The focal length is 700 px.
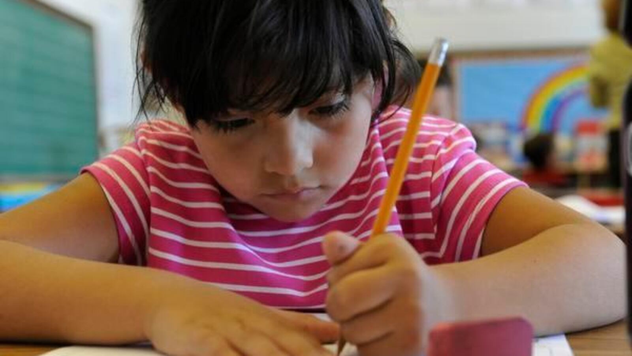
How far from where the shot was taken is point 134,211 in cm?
67

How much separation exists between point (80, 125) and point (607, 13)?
84.6 inches

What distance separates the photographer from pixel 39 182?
2.30 metres

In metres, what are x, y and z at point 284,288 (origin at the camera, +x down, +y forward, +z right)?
(0.10, 0.64, -0.03)

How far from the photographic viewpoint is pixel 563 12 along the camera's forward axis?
12.3ft

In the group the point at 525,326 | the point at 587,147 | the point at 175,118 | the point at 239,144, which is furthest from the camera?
the point at 587,147

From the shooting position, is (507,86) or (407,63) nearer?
(407,63)

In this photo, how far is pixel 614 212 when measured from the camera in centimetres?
148

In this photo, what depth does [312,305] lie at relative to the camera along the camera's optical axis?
633mm

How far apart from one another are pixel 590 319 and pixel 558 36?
3.57m

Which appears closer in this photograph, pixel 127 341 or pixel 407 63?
pixel 127 341

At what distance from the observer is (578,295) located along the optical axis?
19.1 inches

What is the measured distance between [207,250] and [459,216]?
0.24m

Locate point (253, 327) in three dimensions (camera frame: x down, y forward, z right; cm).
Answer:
(9, 43, -4)

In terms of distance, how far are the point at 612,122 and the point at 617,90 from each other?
0.12 meters

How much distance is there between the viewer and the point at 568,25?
376cm

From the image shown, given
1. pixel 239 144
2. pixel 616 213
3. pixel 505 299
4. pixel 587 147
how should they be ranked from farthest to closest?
1. pixel 587 147
2. pixel 616 213
3. pixel 239 144
4. pixel 505 299

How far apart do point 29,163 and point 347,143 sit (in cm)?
201

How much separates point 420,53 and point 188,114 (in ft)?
10.1

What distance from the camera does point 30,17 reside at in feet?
7.69

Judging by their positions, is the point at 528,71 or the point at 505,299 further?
the point at 528,71

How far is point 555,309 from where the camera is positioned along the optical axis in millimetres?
467

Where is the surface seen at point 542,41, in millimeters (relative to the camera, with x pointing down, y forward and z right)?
(-736, 3777, 1224)
